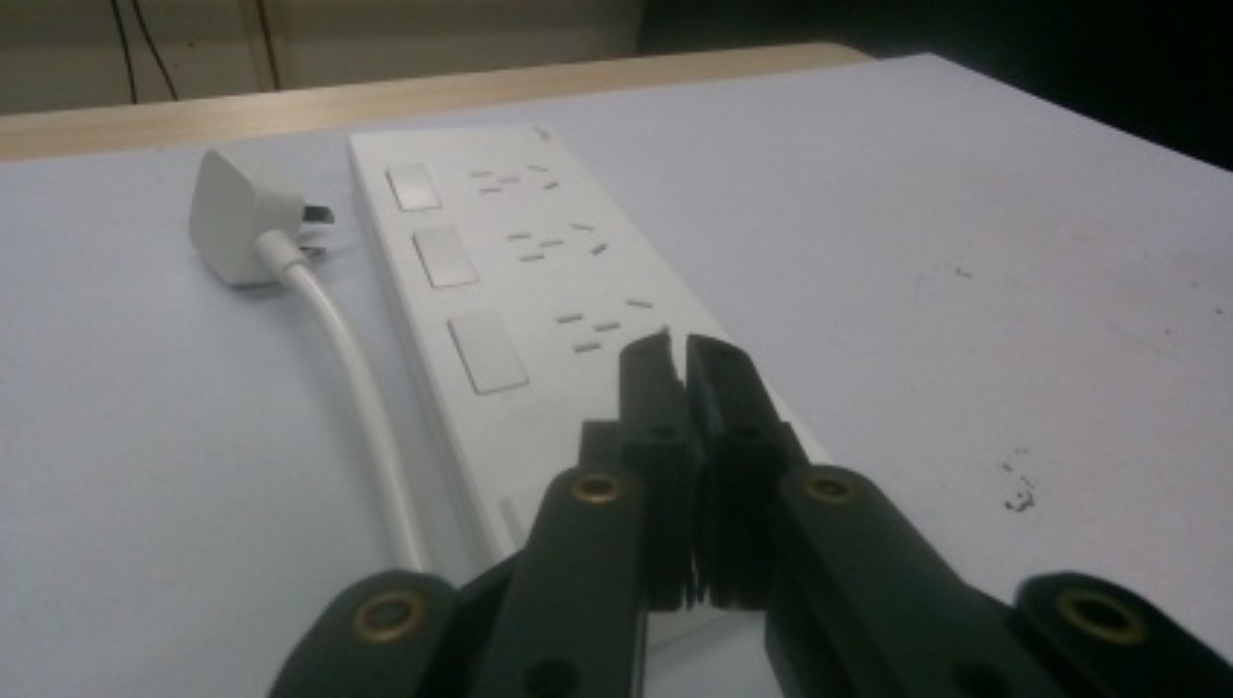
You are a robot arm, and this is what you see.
Q1. Looking at this photo, what's the depth of the switch @ x=478, y=327, in metres?
A1. approx. 0.175 m

Q2. Do you know how wide the switch @ x=478, y=327 is, in metres?
A2. approx. 0.014 m

Q3. Distance of the plug @ x=245, y=202 from the lens, in metres?
A3. approx. 0.193 m

